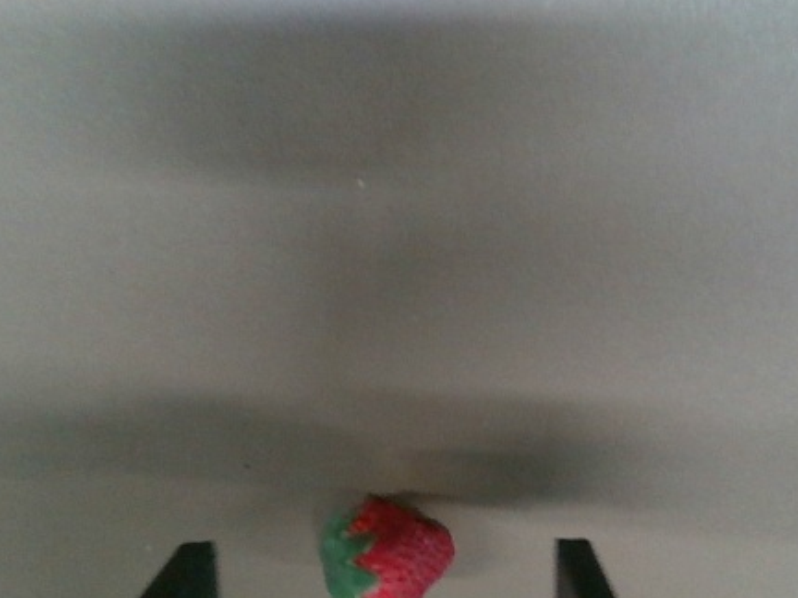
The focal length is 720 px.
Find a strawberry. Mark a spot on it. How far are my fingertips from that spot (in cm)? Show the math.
Where the fingertips would meet: at (388, 574), depth: about 16.4 cm
Strawberry: at (383, 552), depth: about 18.4 cm
Ahead = object depth - fingertip depth = 18.4 - 16.4 = 2.0 cm
Right of the fingertips: about -0.3 cm
Down from the fingertips: about 0.2 cm
Distance = sqrt(ahead^2 + right^2 + down^2) = sqrt(2.0^2 + (-0.3)^2 + 0.2^2) = 2.0 cm
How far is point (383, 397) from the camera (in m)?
0.186
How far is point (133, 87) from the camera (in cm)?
16.0
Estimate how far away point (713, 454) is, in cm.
18.3
